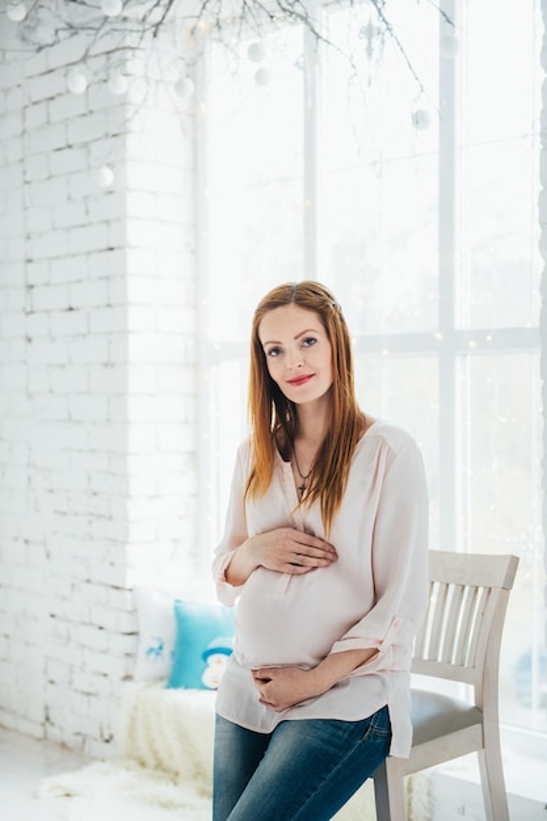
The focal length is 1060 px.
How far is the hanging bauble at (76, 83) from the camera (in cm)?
308.2
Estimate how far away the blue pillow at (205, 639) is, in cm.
353.5
